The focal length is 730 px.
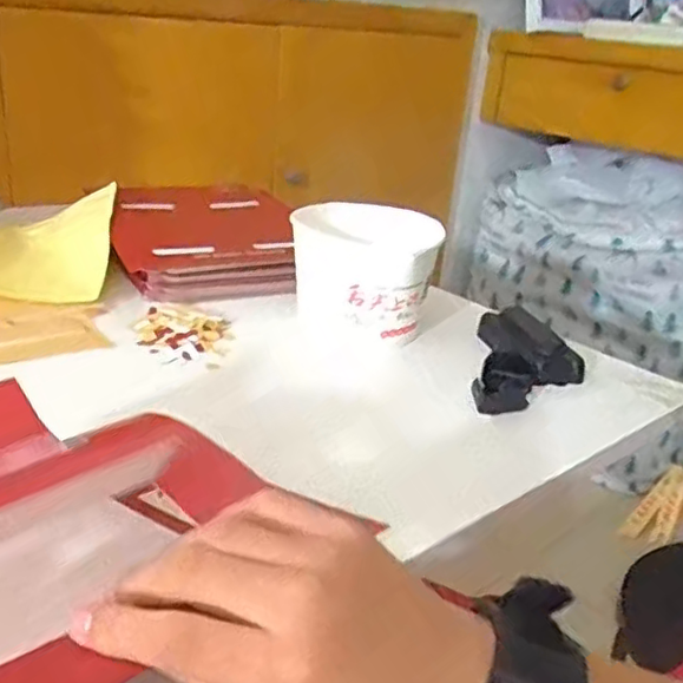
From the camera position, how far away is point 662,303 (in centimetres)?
129.9

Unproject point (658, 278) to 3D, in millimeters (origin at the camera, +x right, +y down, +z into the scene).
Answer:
(546, -108, 1283)

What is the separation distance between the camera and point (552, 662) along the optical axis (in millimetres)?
251

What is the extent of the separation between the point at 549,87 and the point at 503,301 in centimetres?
40.7

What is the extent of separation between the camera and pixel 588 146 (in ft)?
4.636

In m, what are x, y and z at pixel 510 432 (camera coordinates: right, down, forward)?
(0.116, 0.062, 0.509)

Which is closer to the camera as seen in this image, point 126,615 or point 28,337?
point 126,615

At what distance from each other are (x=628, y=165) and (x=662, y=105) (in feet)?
0.539

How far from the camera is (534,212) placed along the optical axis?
4.638ft

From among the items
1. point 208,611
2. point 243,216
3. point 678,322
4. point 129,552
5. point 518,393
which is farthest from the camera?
point 678,322

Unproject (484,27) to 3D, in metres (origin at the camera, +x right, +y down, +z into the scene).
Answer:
(0.264, -0.581, 1.370)

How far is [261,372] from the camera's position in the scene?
0.548 metres

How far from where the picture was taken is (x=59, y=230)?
71.5cm

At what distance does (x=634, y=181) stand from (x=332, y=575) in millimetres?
1337

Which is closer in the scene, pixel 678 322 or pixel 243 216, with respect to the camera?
pixel 243 216

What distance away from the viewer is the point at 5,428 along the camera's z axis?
340mm

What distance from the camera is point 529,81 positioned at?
4.597 ft

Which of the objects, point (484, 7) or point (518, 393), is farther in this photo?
point (484, 7)

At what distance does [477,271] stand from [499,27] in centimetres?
46.1

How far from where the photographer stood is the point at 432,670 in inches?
9.43

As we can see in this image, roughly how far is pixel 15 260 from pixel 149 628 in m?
0.529

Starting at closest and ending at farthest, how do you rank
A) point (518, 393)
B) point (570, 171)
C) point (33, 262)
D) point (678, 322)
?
point (518, 393) < point (33, 262) < point (678, 322) < point (570, 171)

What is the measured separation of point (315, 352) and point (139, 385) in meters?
0.133
